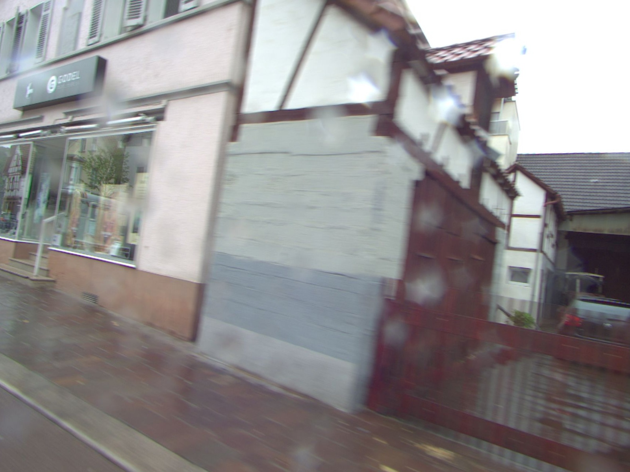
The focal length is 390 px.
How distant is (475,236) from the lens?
6.98 m

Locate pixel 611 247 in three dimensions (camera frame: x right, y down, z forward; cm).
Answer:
(1466, 58, 1903)

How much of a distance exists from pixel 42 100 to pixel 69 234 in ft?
9.04

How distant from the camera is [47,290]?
7.16 metres

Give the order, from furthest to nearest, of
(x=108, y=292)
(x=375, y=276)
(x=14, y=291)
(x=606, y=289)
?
(x=606, y=289)
(x=14, y=291)
(x=108, y=292)
(x=375, y=276)

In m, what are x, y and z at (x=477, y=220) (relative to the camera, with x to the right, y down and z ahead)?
(2.97, -0.26, 7.05)

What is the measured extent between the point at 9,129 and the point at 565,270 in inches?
919

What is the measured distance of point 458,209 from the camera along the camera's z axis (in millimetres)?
6023

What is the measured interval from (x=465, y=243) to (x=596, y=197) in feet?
65.9

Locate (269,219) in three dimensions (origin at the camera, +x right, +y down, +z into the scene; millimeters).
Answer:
(-518, -180, 4500)

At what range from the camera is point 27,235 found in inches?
404

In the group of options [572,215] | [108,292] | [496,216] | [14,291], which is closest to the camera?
[108,292]

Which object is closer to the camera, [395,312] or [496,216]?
[395,312]

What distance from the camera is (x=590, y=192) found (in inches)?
863

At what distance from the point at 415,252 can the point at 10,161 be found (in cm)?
1139

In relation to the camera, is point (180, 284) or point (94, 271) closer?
point (180, 284)

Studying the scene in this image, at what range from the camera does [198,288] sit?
5.29 m

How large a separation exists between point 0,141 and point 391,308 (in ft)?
35.7

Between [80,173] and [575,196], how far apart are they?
78.9 ft

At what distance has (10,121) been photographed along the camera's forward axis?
958cm

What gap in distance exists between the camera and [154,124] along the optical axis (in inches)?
252

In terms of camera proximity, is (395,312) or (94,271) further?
(94,271)

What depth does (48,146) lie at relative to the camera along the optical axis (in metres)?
8.90
